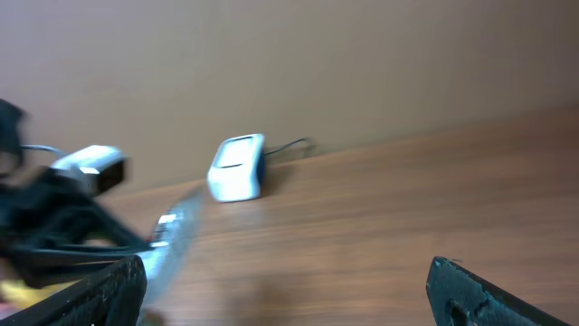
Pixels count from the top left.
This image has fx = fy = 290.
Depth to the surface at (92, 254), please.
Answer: 9 in
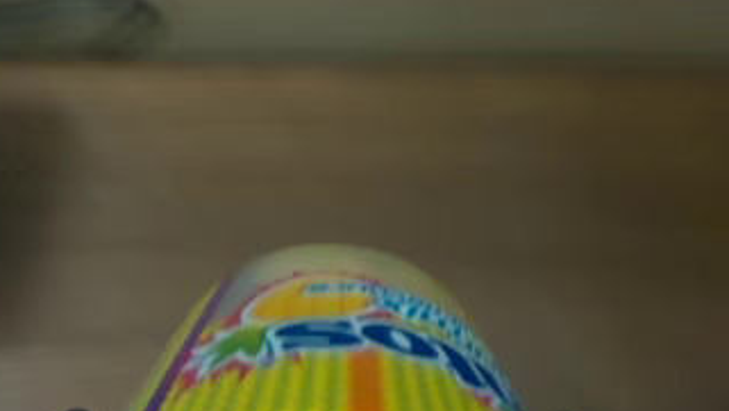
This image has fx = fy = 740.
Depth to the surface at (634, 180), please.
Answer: 16 in
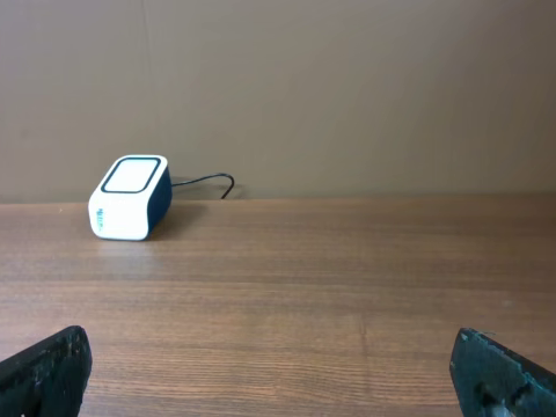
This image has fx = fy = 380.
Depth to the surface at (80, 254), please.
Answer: 20 in
